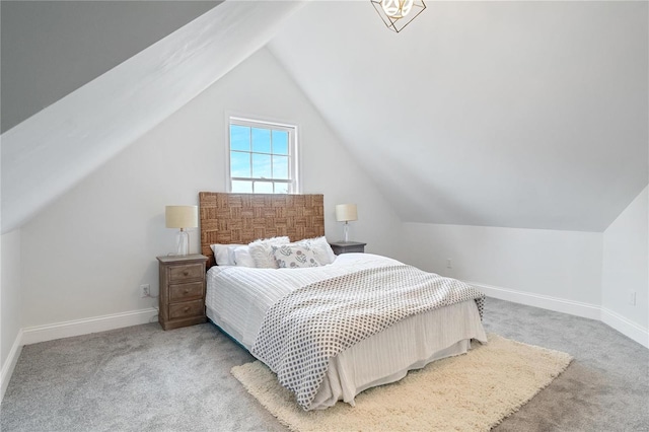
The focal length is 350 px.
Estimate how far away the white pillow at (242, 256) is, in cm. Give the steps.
Edge pixels: (244, 245), (244, 266)
Physical size ≈ 21.9 cm
Size in the image = 266 - 245 = 21 px
Depth = focal length × physical size / size in the image = 350 × 21.9 / 21 = 365.0 cm
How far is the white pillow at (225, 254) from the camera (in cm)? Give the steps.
Edge pixels: (210, 245), (244, 245)
Physical size ≈ 37.0 cm
Size in the image = 244 - 210 = 34 px
Depth = focal length × physical size / size in the image = 350 × 37.0 / 34 = 380.9 cm
